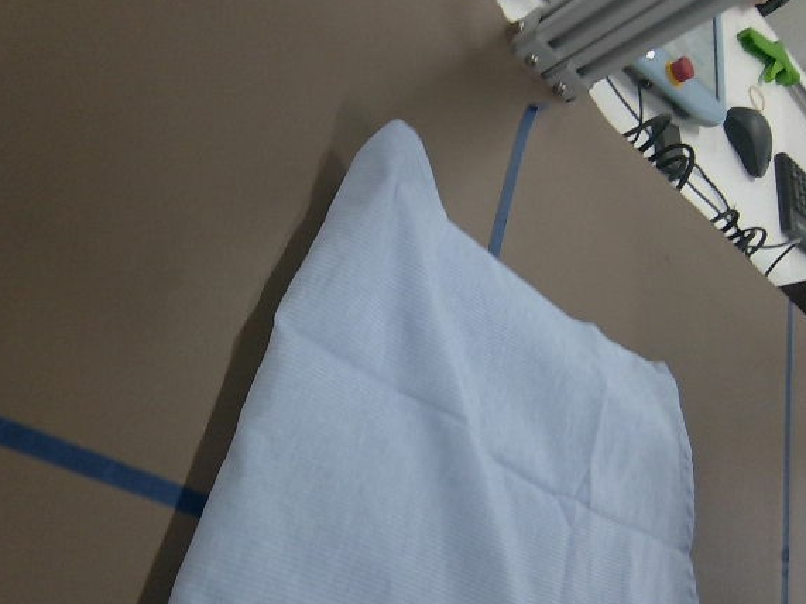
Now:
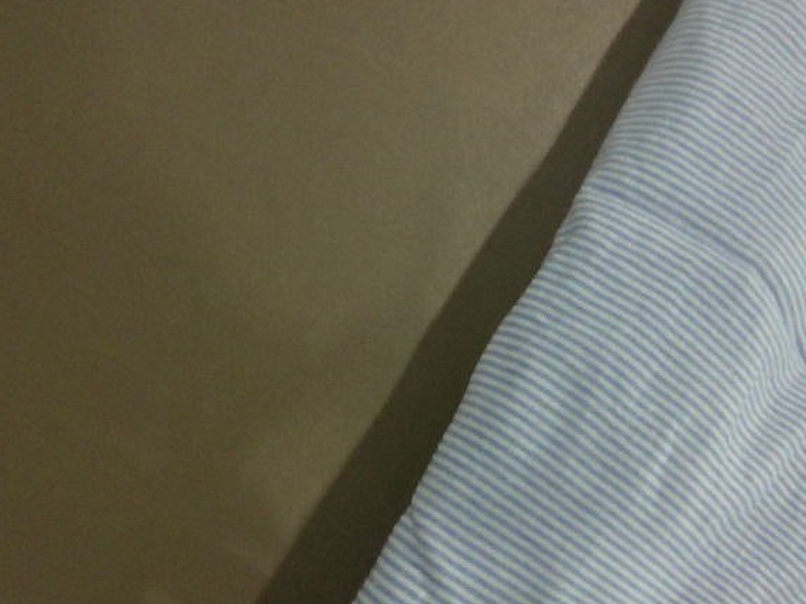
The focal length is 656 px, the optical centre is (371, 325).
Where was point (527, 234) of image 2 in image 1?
out of view
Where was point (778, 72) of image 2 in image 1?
out of view
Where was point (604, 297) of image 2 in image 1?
out of view
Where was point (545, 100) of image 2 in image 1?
out of view
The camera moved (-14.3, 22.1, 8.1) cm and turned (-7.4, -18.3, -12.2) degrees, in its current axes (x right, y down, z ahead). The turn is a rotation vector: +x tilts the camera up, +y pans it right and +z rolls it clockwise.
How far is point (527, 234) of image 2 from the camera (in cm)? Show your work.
Match in image 1: out of view, so can't triangulate
Depth by eye ≈ 17.6 cm
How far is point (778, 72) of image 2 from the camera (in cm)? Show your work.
Match in image 1: out of view, so can't triangulate
Depth by eye ≈ 17.1 cm
